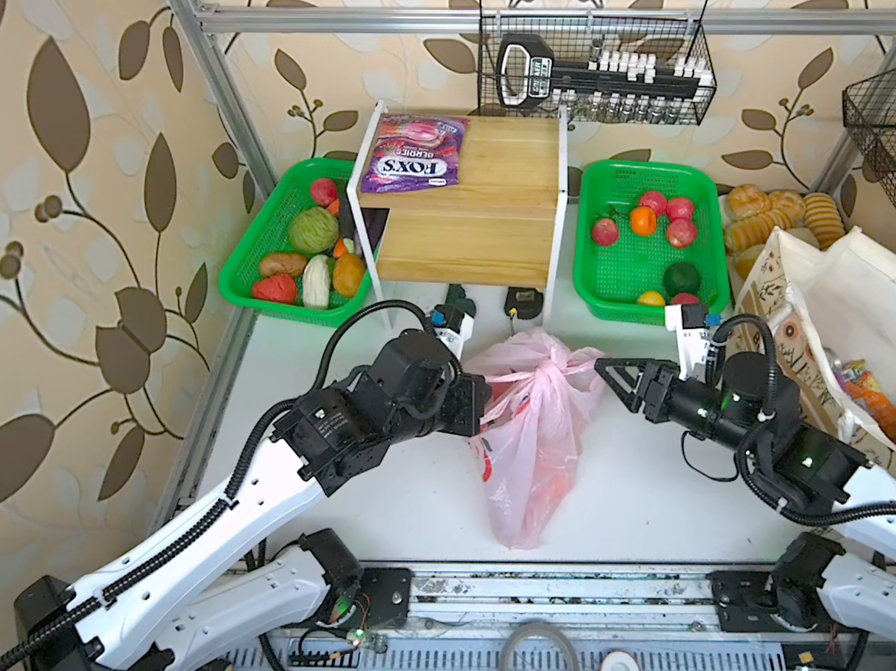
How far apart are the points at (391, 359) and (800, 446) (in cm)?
42.7
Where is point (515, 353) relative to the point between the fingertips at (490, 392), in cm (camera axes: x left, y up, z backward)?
-3.2, 4.4, -4.2
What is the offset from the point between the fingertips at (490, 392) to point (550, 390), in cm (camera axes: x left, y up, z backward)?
-7.5, 1.2, 4.2
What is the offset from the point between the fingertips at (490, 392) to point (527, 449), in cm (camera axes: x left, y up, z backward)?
-4.6, -6.1, 4.3
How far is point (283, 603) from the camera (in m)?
0.585
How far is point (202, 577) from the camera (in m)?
0.440
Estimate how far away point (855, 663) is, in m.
0.701
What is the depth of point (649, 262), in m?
1.119
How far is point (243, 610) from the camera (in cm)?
54.7
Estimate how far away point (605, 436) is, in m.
0.877
